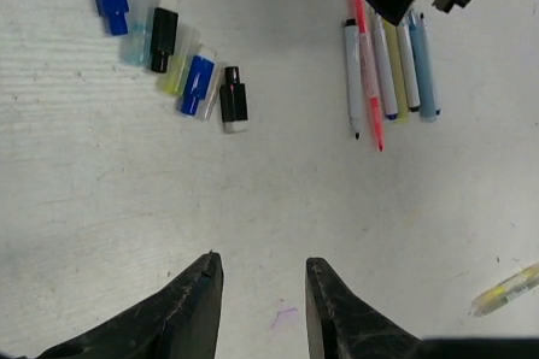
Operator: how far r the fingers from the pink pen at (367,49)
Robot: 26.1 centimeters
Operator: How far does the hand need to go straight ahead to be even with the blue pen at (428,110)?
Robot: 25.0 centimeters
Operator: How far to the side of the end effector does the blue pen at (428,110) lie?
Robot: 13.4 centimeters right
